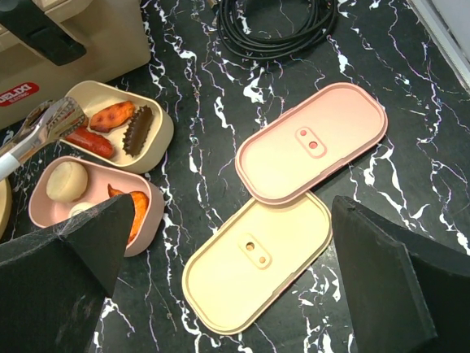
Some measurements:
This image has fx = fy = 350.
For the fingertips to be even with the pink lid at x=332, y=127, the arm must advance 22.4 cm.
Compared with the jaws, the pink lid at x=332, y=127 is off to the right.
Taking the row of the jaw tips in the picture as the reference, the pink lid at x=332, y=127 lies above it.
